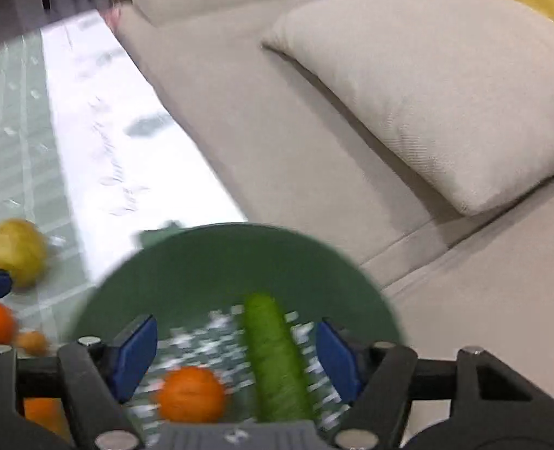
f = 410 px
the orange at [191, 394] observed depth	0.23 m.
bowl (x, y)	[190, 264]
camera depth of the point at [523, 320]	0.28 m.
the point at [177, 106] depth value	0.51 m.
